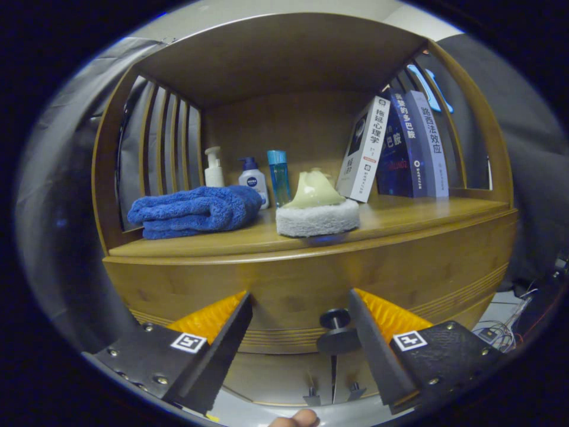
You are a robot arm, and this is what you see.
Camera-to-tabletop at column 429, row 214 range?
151 millimeters
Next, the distance between the tabletop at column 429, row 214 and the closed drawer at column 310, row 284.
137 millimeters
What's the depth to the closed drawer at column 310, row 284?
135 millimeters
In this picture, how far from the camera is the point at column 167, row 239?
208 millimeters
How far do you reckon the point at column 258, row 147 is from the point at column 325, row 217?
411 millimeters
The point at column 422, row 327 — depth?
65 millimeters
At what distance from the camera does the point at column 294, row 213 appear?
149 millimeters
Compute the depth of the point at column 394, row 295 in camera coordinates.
131 millimeters
